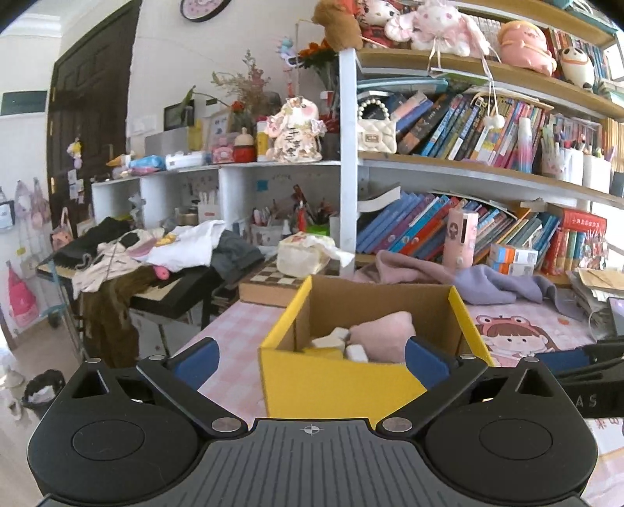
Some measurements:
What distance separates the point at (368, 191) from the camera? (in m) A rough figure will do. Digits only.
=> 0.97
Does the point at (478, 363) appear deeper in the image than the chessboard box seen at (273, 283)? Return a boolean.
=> False
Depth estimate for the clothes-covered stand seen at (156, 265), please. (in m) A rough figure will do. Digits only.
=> 0.69
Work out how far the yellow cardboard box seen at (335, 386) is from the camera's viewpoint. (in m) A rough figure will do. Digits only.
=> 0.27
